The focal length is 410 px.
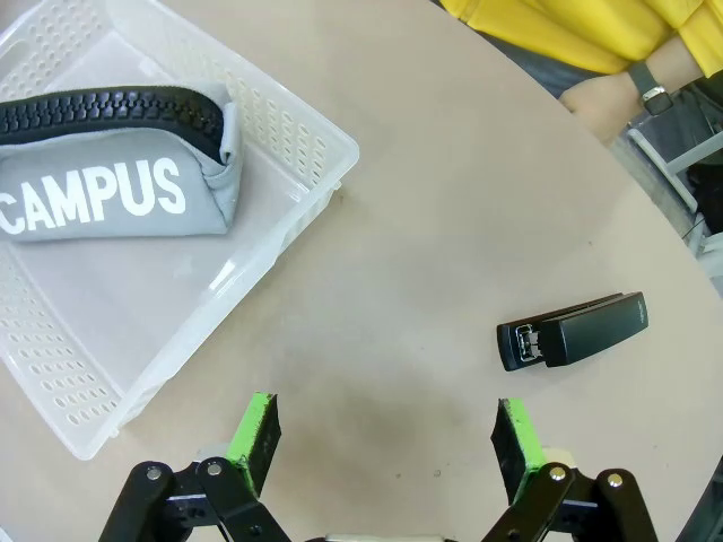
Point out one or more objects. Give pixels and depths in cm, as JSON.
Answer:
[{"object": "small black stapler", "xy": [574, 331], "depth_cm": 20.2}]

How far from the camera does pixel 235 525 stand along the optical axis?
78 millimetres

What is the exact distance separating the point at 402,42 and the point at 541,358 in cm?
25.2

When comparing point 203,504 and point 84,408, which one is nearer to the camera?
point 203,504

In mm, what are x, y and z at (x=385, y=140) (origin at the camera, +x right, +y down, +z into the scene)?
(21, -98, 268)

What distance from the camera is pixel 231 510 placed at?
8.0cm

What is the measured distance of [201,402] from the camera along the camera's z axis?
0.24 meters

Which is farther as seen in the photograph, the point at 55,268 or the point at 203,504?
the point at 55,268

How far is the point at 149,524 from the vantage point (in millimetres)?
74

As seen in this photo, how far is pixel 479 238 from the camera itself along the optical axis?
25.5cm

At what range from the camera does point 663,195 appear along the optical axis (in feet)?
3.64

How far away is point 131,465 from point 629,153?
1.52 m

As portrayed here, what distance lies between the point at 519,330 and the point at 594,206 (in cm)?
11.9

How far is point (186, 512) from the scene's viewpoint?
0.09 meters

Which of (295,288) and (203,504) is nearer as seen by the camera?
(203,504)

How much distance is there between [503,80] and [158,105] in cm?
24.5

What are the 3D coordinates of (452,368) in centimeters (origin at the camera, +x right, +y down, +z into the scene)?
(5.9, 5.1, 24.2)

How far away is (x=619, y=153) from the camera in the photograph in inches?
44.63
